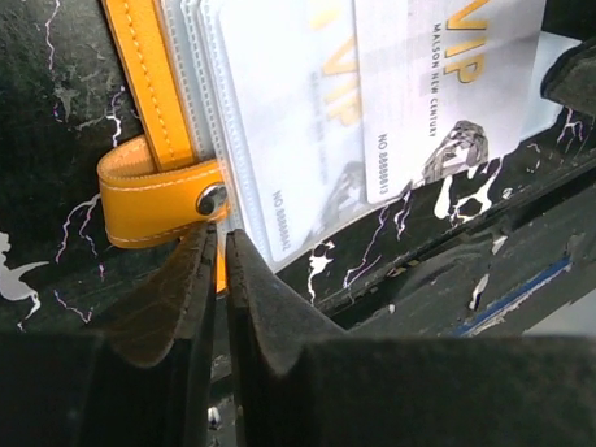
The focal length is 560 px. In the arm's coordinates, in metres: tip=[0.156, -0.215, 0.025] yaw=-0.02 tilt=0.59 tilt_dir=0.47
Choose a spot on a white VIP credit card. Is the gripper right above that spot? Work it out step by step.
White VIP credit card: at (447, 50)
Going straight down, the gripper lands at: (195, 211)
Offset right in the picture ≈ 0.071 m
Offset up in the picture ≈ 0.038 m
Picture right, in the arm's axes = (cos(yaw), sin(yaw)) = (cos(-0.02), sin(-0.02)) = (1.000, -0.020)
Picture up, in the arm's axes = (-sin(yaw), cos(yaw)) = (0.020, 1.000)
Move = offset right × picture right + offset up × picture up = 0.071 × (1.000, -0.020) + 0.038 × (0.020, 1.000) = (0.072, 0.037) m
Goal = tip + move = (0.156, -0.215) + (0.072, 0.037) = (0.228, -0.178) m
Length of the move = √(0.072² + 0.037²) = 0.081 m
Lined up (within 0.02 m)? 0.081 ≥ 0.02, so no
